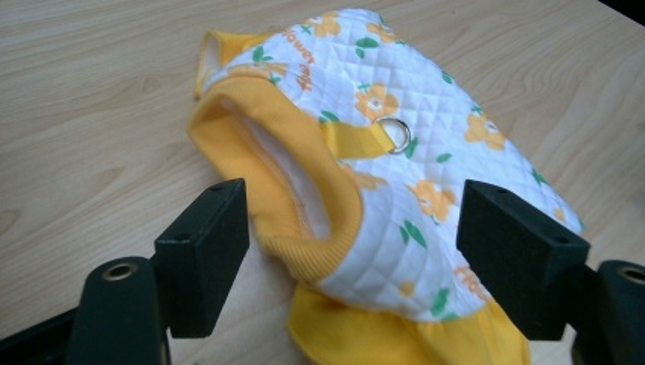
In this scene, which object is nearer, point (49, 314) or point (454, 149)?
point (49, 314)

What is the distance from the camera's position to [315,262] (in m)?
0.126

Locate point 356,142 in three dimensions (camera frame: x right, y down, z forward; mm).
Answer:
(18, -22, 181)

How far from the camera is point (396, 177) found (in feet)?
0.604

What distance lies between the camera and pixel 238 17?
0.270m

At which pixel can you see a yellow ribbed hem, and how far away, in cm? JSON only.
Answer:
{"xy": [305, 228], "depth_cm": 15.5}

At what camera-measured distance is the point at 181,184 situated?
7.26 inches

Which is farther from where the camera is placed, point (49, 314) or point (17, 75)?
point (17, 75)

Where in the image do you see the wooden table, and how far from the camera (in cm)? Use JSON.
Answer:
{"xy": [92, 114], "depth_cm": 20.5}

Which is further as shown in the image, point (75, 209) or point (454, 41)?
point (454, 41)

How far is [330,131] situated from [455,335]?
0.340 ft

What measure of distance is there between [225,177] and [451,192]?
118mm

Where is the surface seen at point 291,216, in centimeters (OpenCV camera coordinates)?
(-1.5, 1.6, 15.8)

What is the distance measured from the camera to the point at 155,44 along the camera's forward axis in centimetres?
24.5

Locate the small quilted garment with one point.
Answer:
[396,175]

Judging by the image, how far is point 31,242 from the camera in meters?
0.160

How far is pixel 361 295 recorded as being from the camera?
0.127 metres

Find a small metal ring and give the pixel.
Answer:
(396, 134)

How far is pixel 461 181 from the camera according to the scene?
17.5 cm

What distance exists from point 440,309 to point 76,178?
0.197 meters

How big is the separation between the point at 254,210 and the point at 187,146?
7.0 centimetres
